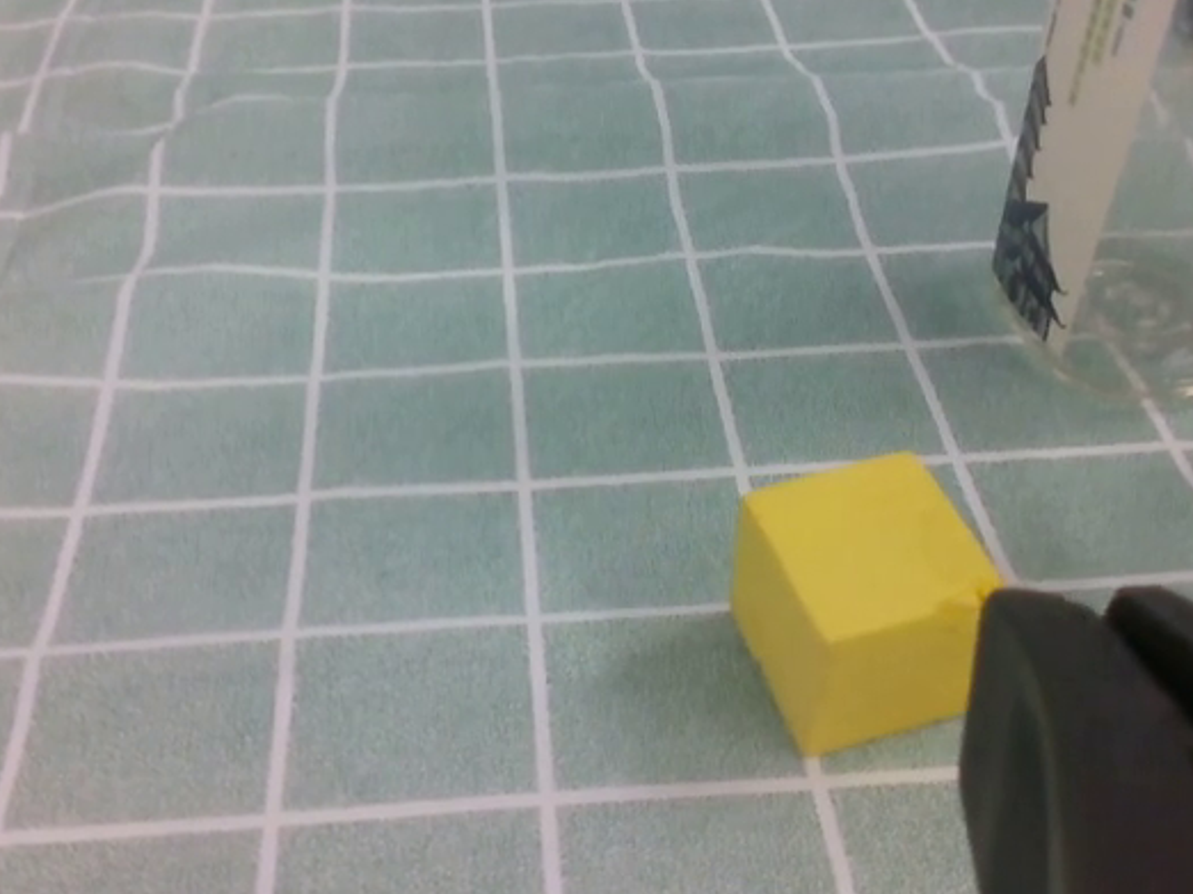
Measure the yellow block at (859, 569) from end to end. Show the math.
True span ≈ 4.9 cm
Endpoints: (832, 470), (905, 732)
Span in the image = √((905 − 832)² + (732 − 470)²) = 272 px
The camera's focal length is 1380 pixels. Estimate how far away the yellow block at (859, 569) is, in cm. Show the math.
Depth = focal length × true span ÷ span in the image = 1380 × 4.9 ÷ 272 = 24.9 cm
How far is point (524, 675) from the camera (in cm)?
26.2
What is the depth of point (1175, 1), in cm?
25.5
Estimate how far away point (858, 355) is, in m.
0.33
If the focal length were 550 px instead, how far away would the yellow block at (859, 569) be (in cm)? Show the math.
Depth = focal length × true span ÷ span in the image = 550 × 4.9 ÷ 272 = 9.9 cm
